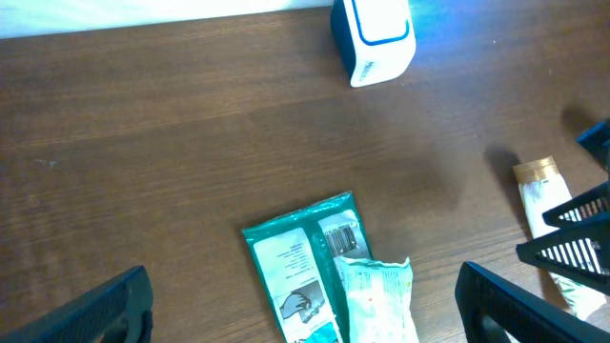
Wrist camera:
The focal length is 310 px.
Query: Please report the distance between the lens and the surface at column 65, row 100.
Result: 367 mm
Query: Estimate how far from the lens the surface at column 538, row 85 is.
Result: 513 mm
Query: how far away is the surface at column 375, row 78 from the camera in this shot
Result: 437 mm
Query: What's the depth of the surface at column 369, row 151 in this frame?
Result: 423 mm
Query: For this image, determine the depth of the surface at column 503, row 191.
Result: 446 mm
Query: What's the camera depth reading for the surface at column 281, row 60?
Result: 435 mm
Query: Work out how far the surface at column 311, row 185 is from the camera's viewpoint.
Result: 396 mm
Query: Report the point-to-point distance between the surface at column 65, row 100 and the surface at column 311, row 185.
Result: 314 mm
